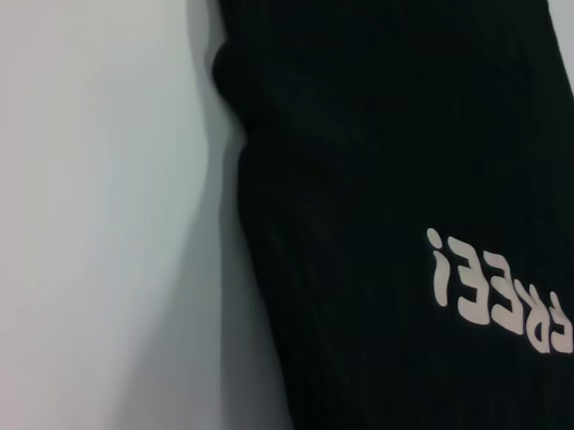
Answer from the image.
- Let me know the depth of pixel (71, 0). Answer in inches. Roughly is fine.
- 9 in
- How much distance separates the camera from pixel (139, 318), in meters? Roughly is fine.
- 0.20 m
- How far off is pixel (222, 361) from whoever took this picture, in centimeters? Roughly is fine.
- 22 cm
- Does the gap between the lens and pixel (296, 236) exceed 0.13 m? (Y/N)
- Y
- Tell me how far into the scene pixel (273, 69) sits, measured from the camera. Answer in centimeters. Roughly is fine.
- 28 cm
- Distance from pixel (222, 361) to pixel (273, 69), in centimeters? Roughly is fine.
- 14 cm
